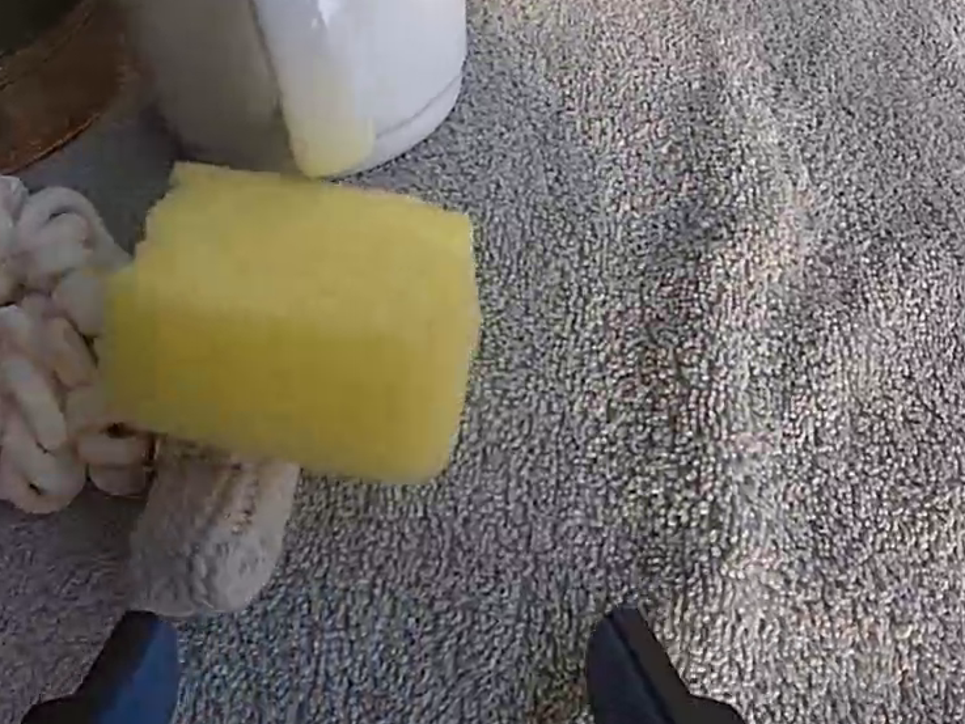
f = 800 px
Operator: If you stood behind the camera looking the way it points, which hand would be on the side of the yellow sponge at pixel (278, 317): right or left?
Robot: Left.
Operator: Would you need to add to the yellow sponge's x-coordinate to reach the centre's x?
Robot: Yes.
